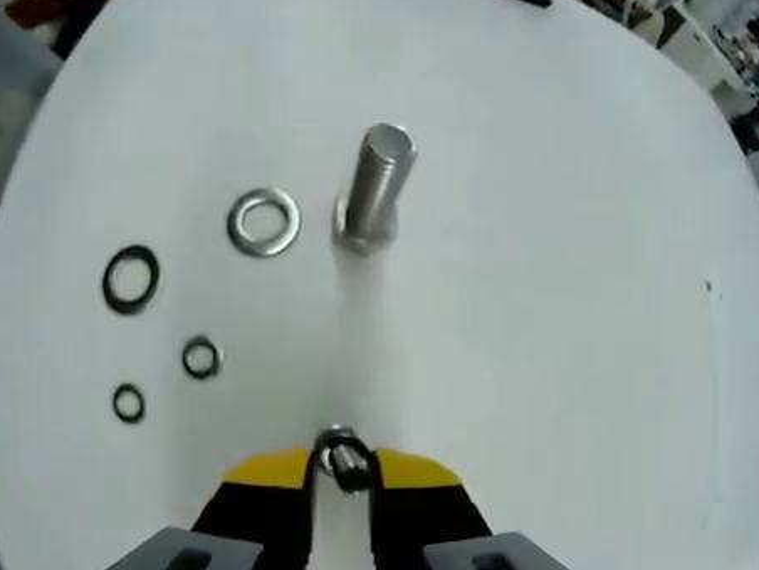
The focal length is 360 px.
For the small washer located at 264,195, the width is 36 mm.
